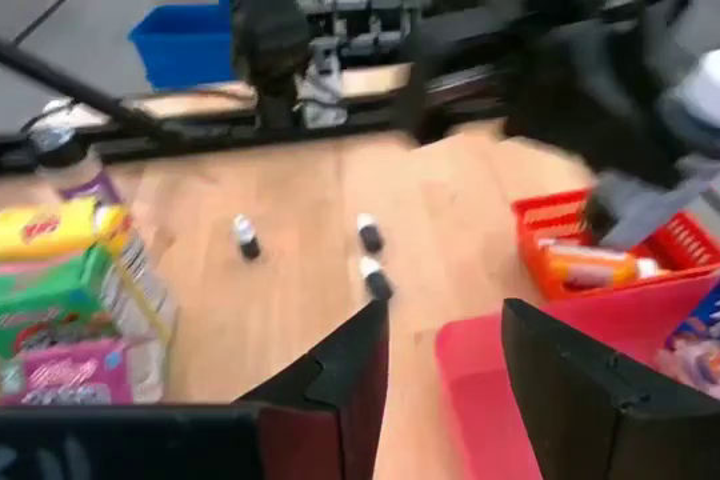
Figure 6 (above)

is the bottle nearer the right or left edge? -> left
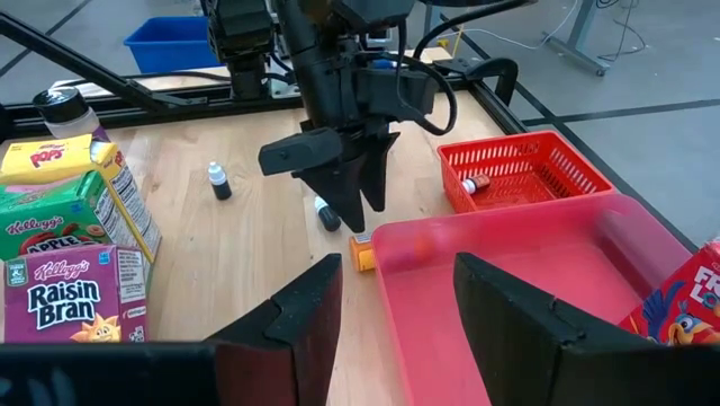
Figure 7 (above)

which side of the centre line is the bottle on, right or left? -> left
